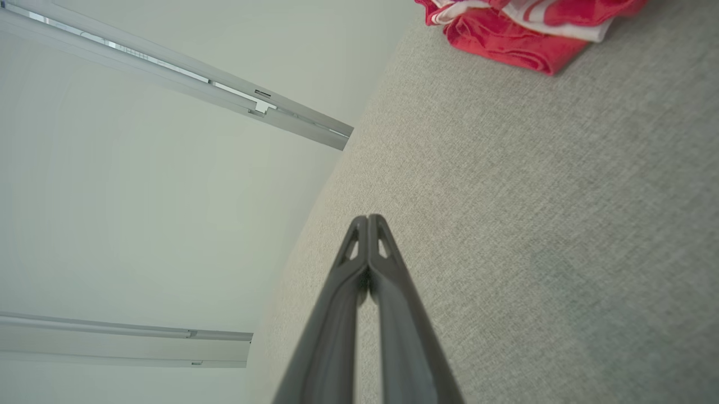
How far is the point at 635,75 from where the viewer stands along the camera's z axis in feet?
0.351

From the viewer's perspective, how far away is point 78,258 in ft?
1.852

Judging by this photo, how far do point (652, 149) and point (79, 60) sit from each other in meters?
0.669

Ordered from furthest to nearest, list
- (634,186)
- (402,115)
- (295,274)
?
1. (295,274)
2. (402,115)
3. (634,186)

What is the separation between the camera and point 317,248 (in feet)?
1.186

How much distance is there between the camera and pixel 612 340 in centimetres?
9.2

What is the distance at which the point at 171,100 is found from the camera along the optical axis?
1.636ft

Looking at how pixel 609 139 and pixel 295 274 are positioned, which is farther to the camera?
pixel 295 274

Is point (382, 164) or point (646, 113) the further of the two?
point (382, 164)

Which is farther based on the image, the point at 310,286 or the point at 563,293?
the point at 310,286

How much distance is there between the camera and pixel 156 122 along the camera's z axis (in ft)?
1.667

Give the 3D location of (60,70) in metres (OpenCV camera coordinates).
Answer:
(-0.488, -0.211, 0.426)

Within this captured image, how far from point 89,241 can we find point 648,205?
806 millimetres

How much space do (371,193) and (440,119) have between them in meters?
0.095

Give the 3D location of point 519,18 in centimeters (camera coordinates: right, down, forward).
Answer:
(8.2, -9.3, 13.9)

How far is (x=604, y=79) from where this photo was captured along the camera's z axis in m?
0.117

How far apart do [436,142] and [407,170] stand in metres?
0.034

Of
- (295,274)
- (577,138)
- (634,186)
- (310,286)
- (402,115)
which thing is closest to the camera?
(634,186)

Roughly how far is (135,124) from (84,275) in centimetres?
37.2

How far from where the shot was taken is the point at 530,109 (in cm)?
14.3

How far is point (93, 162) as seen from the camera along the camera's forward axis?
0.487 meters

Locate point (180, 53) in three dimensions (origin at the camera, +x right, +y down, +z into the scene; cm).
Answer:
(-30.1, -24.7, 45.6)

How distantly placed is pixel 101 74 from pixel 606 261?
2.143 feet
